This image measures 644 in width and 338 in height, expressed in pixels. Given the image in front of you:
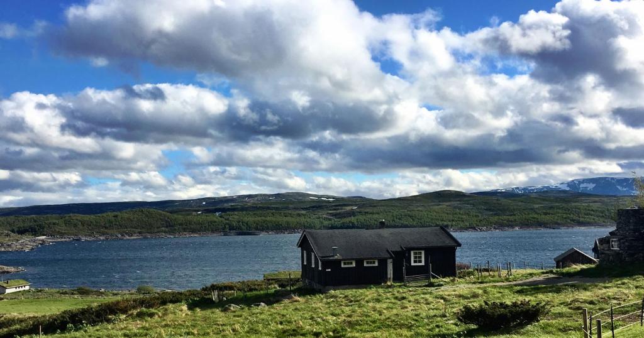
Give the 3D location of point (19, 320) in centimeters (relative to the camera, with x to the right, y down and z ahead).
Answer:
(-2348, 1175, 4038)

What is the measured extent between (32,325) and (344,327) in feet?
76.3

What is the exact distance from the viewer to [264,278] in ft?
254

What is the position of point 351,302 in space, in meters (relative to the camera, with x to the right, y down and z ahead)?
(2.06, 9.22, 35.84)

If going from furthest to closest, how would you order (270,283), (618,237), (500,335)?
(270,283), (618,237), (500,335)

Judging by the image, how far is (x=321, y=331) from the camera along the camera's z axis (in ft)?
86.3

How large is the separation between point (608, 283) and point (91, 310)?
1417 inches

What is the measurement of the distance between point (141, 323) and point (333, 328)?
13952mm

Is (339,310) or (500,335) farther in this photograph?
(339,310)

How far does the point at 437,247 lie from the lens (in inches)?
1965

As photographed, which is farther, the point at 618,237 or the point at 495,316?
the point at 618,237

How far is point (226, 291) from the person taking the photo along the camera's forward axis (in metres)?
49.1

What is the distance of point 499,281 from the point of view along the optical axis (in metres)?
41.8

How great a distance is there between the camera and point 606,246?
4456cm

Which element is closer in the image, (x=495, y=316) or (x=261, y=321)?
(x=495, y=316)

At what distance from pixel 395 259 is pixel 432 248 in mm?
3939

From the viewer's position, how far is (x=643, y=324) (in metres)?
21.2

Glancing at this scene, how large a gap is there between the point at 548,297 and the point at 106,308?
29.9 metres

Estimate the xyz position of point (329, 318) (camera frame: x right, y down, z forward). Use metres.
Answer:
(0.41, 8.50, 29.47)

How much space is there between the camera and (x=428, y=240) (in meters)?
50.9

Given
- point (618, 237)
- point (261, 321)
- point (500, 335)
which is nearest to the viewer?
point (500, 335)

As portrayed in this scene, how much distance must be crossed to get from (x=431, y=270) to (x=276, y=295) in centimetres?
1564

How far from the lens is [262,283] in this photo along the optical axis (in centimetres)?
5697
